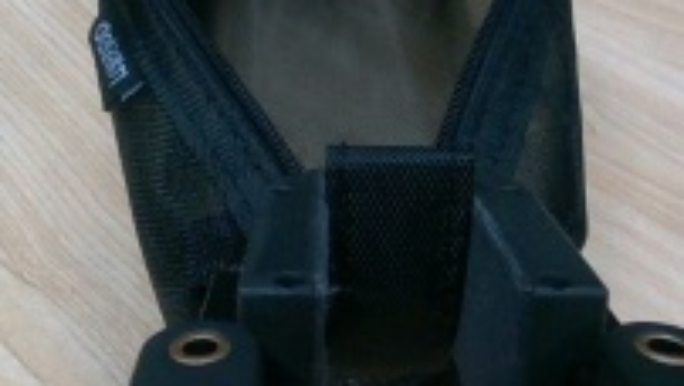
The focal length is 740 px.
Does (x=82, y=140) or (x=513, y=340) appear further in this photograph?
(x=82, y=140)

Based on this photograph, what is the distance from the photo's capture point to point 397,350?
97mm

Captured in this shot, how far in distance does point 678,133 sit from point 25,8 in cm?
21.5

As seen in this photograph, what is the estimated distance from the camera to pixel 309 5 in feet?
0.816

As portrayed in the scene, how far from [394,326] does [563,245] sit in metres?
0.025

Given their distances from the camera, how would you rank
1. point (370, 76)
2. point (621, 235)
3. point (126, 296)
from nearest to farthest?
point (126, 296) → point (621, 235) → point (370, 76)

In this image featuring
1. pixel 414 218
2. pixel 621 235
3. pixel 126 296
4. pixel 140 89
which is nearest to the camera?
pixel 414 218

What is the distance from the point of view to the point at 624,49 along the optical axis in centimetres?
25.1

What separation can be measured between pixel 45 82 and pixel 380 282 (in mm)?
166

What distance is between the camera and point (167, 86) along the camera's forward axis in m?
0.120

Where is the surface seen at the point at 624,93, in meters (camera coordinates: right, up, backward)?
(0.089, 0.032, -0.236)

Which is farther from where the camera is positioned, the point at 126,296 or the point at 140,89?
the point at 126,296

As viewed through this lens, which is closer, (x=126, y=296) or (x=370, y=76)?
(x=126, y=296)

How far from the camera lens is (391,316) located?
0.095 meters

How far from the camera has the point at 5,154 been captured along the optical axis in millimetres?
201

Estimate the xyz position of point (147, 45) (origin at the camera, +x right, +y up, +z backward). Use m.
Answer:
(-0.034, 0.026, -0.127)

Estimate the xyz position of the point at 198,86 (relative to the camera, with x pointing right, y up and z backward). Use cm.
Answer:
(-2.3, 1.7, -11.5)

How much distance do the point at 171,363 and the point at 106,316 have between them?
4.26 inches

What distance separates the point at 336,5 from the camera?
249mm

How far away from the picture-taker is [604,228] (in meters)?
0.197

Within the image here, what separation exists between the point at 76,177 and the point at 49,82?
4.3cm

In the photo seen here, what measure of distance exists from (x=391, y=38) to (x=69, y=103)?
0.102 meters

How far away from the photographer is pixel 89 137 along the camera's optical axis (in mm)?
208
